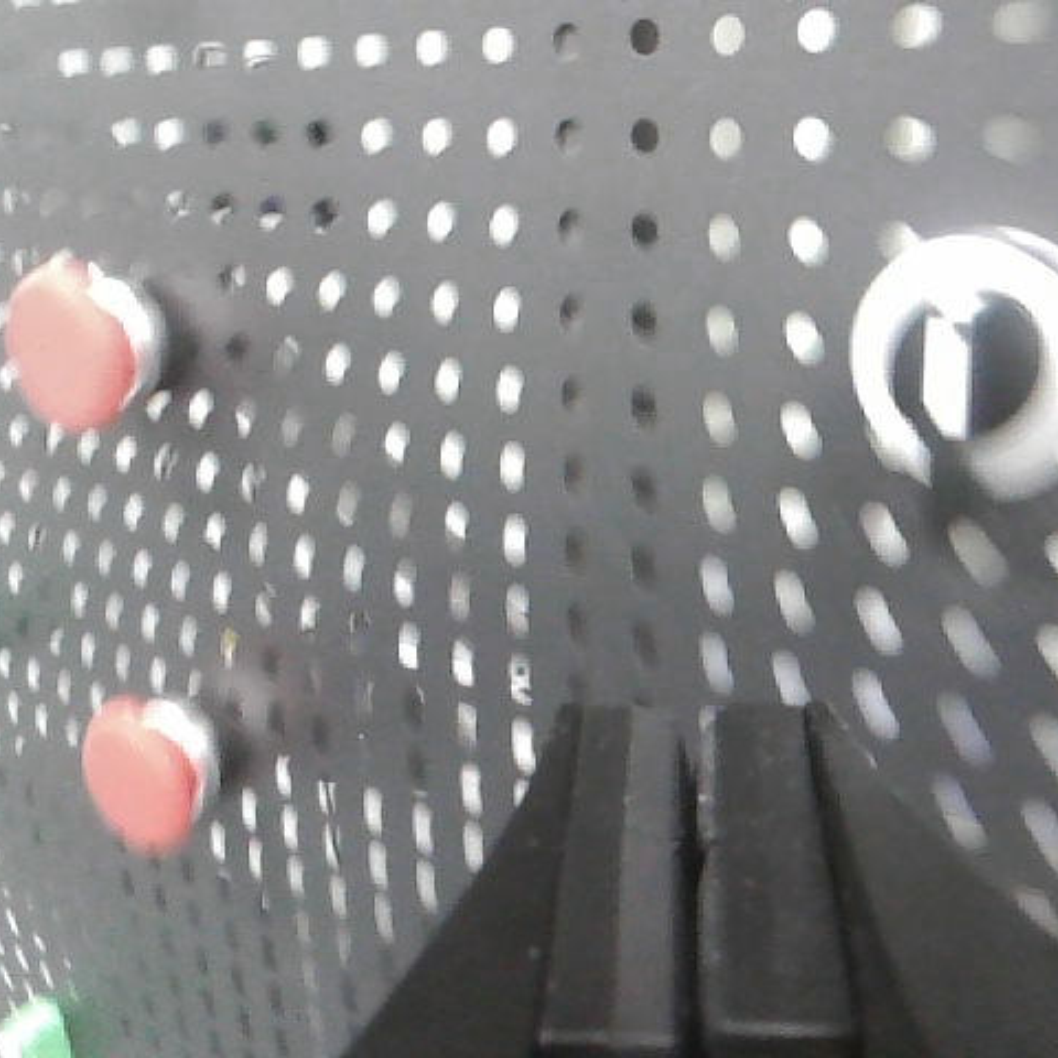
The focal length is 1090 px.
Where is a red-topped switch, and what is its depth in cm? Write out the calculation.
Pixel: (82, 329)
Edges: (42, 419), (115, 278)
Span in pixels = √((115 − 42)² + (419 − 278)²) = 159 px
Physical span ≈ 3.8 cm
Distance from the camera = focal length × physical span ÷ span in pixels = 1090 × 3.8 ÷ 159 = 26.1 cm
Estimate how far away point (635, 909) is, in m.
0.078
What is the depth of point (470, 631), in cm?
24.6
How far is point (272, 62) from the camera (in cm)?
23.4
